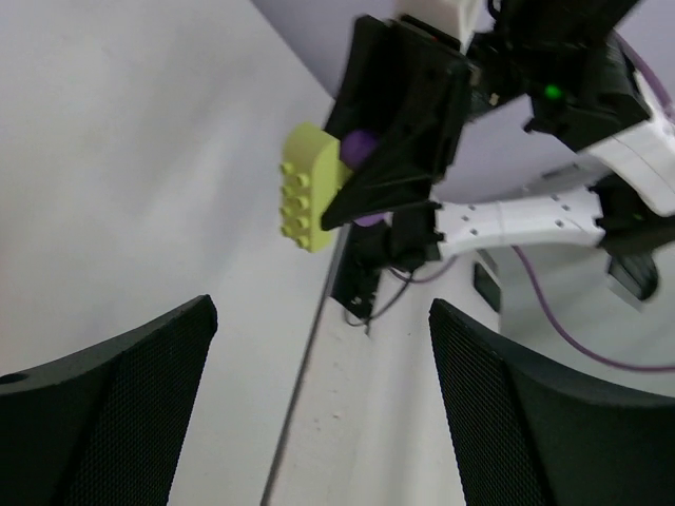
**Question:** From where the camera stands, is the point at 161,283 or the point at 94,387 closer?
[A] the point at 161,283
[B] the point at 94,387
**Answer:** [B]

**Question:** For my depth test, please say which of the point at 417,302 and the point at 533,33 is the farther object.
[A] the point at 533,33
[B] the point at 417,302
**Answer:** [B]

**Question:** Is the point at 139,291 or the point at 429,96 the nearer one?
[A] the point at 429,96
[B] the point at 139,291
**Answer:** [A]

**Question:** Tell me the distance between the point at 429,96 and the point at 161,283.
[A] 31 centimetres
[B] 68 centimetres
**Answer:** [A]

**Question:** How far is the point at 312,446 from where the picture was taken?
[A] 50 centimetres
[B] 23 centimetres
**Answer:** [A]

